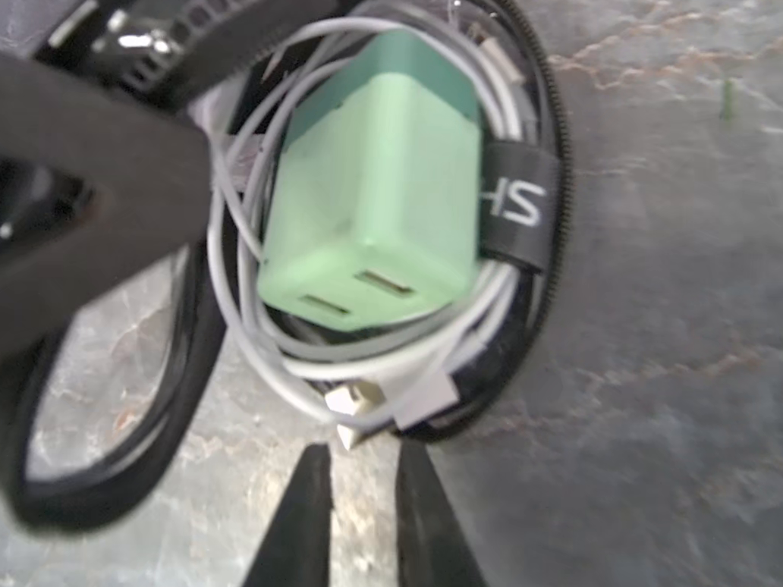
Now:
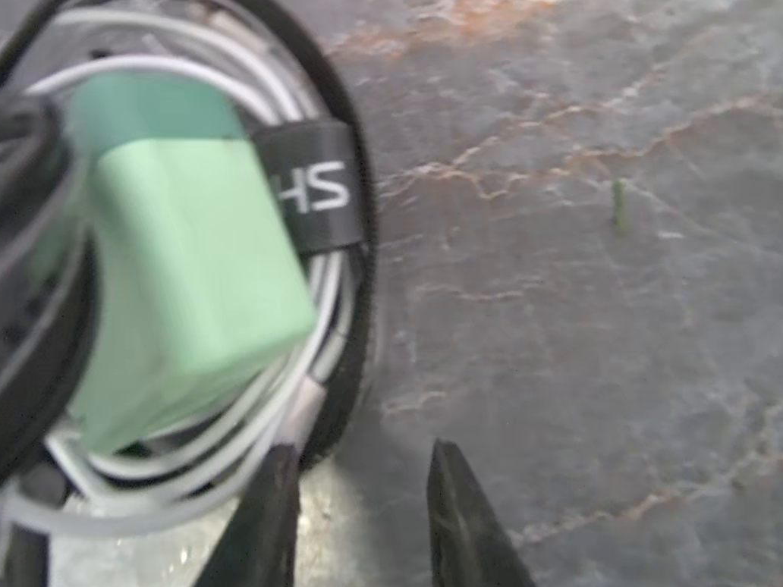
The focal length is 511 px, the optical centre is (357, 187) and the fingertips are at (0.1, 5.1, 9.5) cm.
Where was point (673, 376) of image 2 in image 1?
[763, 254]
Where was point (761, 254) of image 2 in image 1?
out of view
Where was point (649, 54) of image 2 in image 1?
out of view
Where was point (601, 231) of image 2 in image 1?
[707, 123]
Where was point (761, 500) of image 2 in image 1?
out of view
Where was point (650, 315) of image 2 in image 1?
[747, 199]
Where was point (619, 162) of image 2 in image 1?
[731, 64]
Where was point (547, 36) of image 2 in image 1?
out of view
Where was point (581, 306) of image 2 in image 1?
[681, 187]
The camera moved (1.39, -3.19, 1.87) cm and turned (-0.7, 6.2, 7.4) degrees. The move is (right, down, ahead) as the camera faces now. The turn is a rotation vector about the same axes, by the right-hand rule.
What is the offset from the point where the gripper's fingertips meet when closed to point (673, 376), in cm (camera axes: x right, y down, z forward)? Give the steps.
Match in image 1: (763, 254)
Lens distortion: small
Corrected for the turn = (763, 254) rotated by (0.7, -6.2, -7.4) degrees = (684, 197)
Shift in y = 197 - 376 = -179 px
Pixels from centre = 197 - 187 = 10 px
Depth = (focal length · move down - pixels from centre · move ahead) / shift = (511 · (-3.19) - 10 · 1.87) / (-179) = (-1630.09 - 18.7) / (-179) = -1648.79 / (-179) = 9.2 cm
Right of the camera ≈ 5.7 cm
Down from the camera ≈ 3.2 cm
Offset = (right, down, depth) - fingertips = (5.7, 3.2, 9.2) - (0.1, 5.1, 9.5) = (5.6, -1.9, -0.3) cm
Between the fingers? no
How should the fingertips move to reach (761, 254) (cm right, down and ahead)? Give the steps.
Match in image 1: out of view, so can't triangulate
Depth by eye ≈ 9.5 cm
Right of the camera = (x - centre x) · depth / focal length = (761 - 357) · 9.5 / 511 = 7.5 cm
Down from the camera = (y - centre y) · depth / focal length = (254 - 187) · 9.5 / 511 = 1.2 cm
Offset = (right, down, depth) - fingertips = (7.5, 1.2, 9.5) - (0.1, 5.1, 9.5) = (7.4, -3.9, 0.0) cm
Between the fingers? no
